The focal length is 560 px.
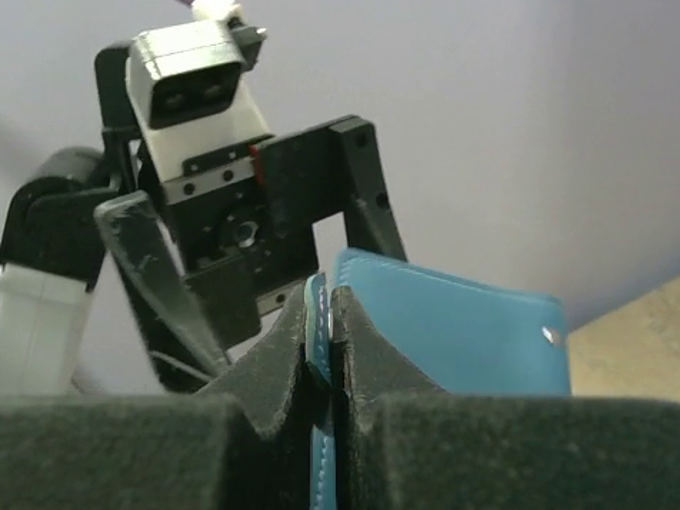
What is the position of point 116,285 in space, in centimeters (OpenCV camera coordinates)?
(-27.9, 3.7, 69.3)

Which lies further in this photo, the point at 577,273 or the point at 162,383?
the point at 577,273

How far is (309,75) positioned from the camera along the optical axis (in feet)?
2.059

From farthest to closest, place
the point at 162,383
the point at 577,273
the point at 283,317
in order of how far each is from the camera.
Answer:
the point at 577,273 → the point at 162,383 → the point at 283,317

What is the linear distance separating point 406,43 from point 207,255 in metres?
0.452

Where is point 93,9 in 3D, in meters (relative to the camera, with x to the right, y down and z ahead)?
(-0.249, -0.248, 0.548)

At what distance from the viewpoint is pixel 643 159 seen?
0.765 meters

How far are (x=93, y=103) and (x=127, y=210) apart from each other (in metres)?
0.423

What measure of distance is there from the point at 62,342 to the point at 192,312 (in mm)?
162

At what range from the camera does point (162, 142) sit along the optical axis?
0.254 metres

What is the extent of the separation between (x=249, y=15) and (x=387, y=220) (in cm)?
40.3

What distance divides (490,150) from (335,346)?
2.163 feet

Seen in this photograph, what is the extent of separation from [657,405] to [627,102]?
801 mm

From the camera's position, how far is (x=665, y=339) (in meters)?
0.740

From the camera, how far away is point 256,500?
0.050 meters

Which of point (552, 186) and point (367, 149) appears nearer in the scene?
point (367, 149)

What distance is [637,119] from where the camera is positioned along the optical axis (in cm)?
73.8

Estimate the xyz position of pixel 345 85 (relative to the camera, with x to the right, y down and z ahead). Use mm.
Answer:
(5, -196, 641)

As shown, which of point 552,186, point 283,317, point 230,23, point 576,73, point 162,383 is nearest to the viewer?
point 283,317

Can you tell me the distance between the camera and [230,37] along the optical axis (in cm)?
23.2

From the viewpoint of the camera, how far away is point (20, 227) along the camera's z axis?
12.12 inches

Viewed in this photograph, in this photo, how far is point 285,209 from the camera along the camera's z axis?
0.282 meters

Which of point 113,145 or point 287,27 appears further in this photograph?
point 287,27
